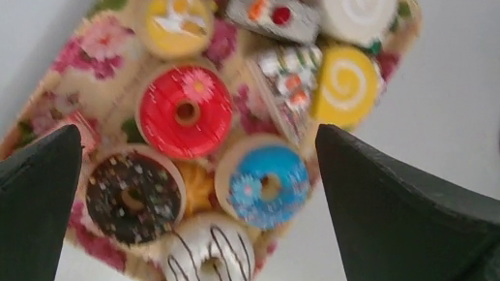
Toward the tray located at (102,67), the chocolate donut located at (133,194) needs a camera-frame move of 1 inch left, 3 inches up and 1 inch forward.
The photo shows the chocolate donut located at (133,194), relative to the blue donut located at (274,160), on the left.
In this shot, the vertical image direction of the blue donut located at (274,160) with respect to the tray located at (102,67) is down.
